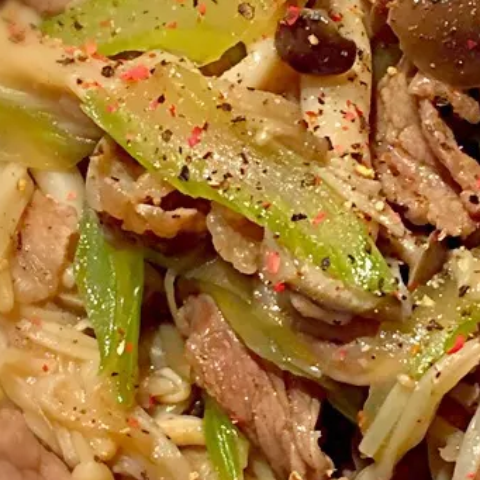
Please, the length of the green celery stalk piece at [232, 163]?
2.1 inches.
